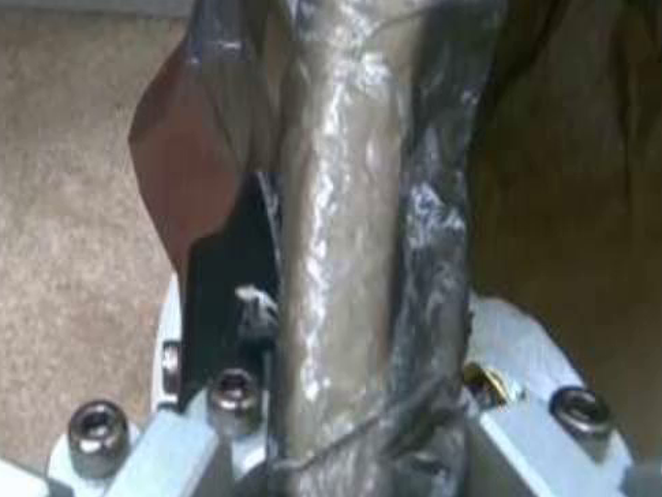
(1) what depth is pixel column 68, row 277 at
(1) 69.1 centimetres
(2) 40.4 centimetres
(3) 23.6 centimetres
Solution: (2)
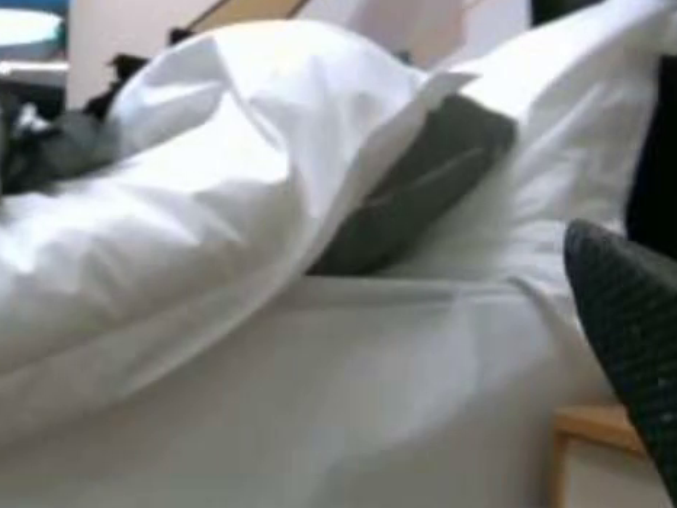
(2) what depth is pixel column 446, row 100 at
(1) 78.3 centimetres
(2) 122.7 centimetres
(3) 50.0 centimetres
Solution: (1)
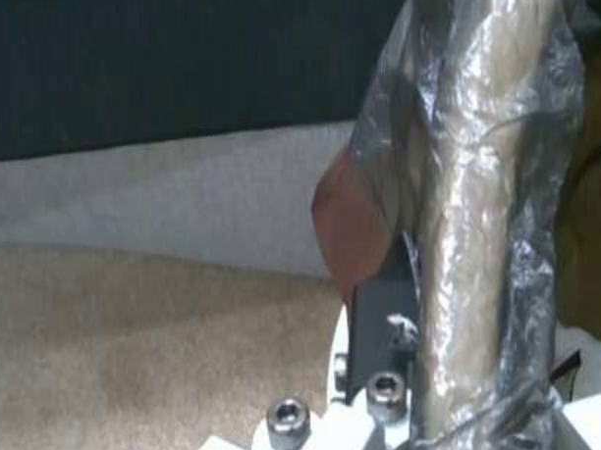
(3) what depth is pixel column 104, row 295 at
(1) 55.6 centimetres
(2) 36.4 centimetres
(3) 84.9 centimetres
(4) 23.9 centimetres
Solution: (1)
